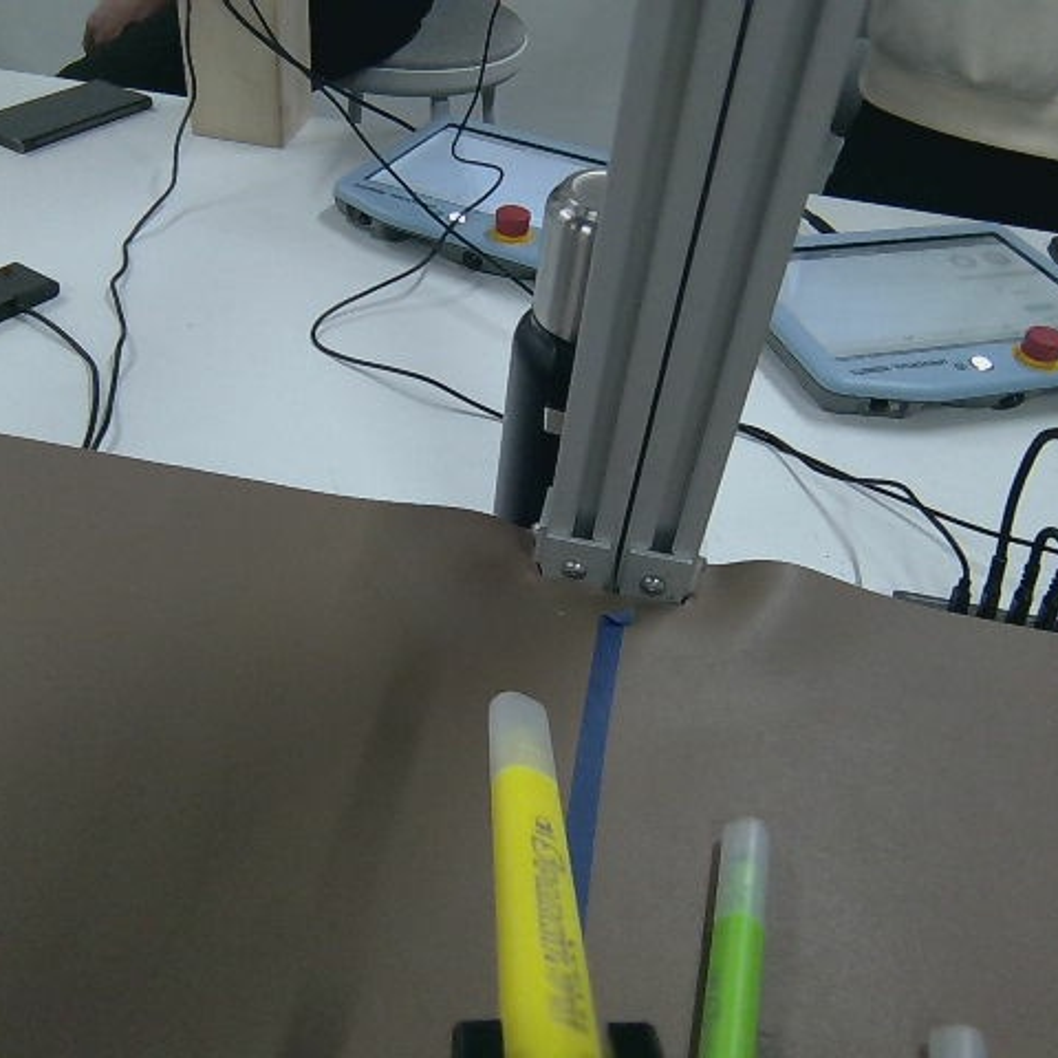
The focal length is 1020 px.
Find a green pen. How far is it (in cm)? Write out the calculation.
Pixel: (730, 946)
Opposite edges: (712, 936), (764, 942)
Span in the image = sqrt((764 - 712)^2 + (942 - 936)^2) = 52 px
Actual span: about 1.6 cm
Distance = focal length * actual span / span in the image = 1020 * 1.6 / 52 = 31.4 cm
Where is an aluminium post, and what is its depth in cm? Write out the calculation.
Pixel: (657, 331)
Opposite edges: (592, 270), (772, 305)
Span in the image = sqrt((772 - 592)^2 + (305 - 270)^2) = 183 px
Actual span: about 6.1 cm
Distance = focal length * actual span / span in the image = 1020 * 6.1 / 183 = 34.0 cm
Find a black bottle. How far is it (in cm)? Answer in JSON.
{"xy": [545, 375], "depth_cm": 42.2}
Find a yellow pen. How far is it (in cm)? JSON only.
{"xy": [536, 884], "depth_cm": 17.7}
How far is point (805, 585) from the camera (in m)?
0.435
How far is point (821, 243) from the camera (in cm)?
86.5
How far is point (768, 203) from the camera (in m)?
0.325
